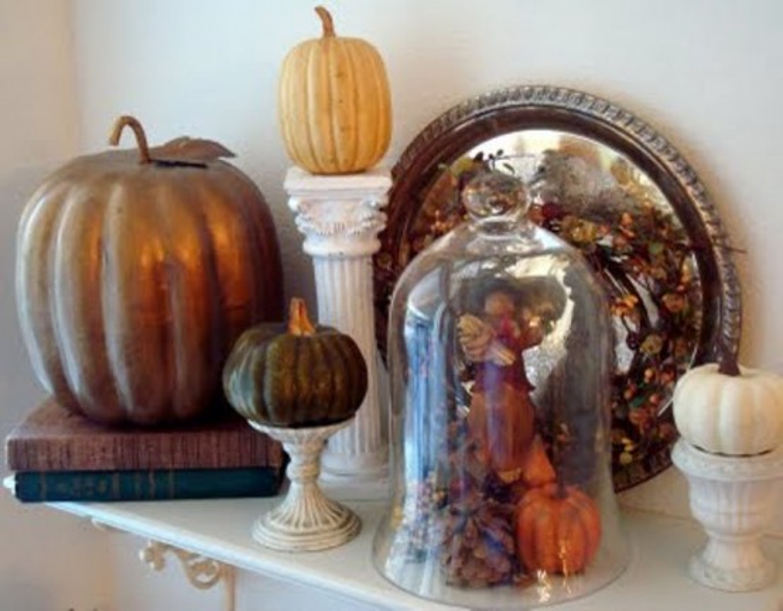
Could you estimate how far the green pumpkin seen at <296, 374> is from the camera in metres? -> 1.27 m
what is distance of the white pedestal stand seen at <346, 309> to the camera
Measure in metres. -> 1.40 m
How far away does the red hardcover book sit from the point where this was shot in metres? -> 1.42 m
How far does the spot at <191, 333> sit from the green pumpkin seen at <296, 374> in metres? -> 0.16 m
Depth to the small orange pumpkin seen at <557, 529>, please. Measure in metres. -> 1.24 m
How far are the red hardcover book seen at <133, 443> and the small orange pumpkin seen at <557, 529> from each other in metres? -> 0.40 m
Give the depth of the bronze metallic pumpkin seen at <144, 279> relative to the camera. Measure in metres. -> 1.37 m
